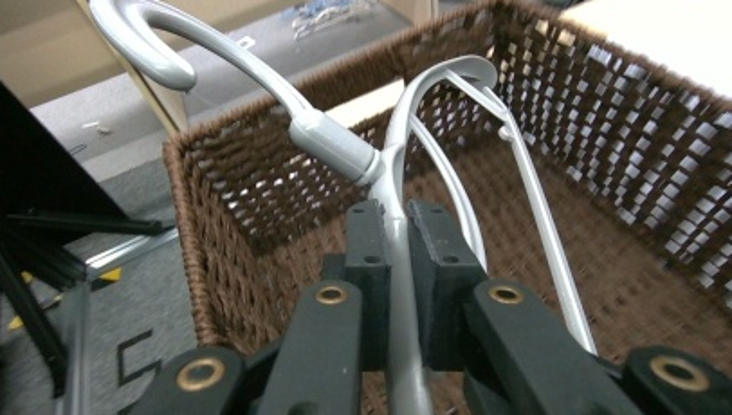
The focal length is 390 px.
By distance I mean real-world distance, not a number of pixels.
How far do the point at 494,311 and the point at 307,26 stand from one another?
2.278 meters

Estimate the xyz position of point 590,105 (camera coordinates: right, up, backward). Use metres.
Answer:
(0.148, 0.067, -0.257)

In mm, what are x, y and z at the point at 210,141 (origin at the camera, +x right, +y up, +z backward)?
(-101, 43, -253)

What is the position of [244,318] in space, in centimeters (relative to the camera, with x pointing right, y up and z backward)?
(-6.4, -5.8, -20.4)

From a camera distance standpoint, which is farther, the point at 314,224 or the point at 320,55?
the point at 320,55

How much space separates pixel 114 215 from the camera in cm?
116.6

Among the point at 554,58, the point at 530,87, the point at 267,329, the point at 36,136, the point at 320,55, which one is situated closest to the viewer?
the point at 267,329

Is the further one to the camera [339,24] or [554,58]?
[339,24]

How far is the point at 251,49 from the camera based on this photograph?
79.94 inches

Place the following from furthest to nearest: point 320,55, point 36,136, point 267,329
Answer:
point 320,55, point 36,136, point 267,329

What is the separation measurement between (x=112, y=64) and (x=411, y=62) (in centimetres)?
141.0

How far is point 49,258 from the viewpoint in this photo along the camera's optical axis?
41.41 inches

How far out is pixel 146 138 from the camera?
168.7cm

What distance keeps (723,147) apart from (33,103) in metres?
1.694

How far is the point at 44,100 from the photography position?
4.196ft

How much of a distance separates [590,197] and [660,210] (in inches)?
2.07

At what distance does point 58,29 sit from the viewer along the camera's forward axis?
46.04 inches

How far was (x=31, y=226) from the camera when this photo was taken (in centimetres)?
100.3

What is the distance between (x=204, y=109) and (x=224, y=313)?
5.872 ft

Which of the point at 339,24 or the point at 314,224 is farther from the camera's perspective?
the point at 339,24

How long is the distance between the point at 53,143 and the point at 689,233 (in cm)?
121.0

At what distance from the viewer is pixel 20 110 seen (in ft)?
2.844

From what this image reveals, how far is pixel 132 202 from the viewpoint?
1.417m
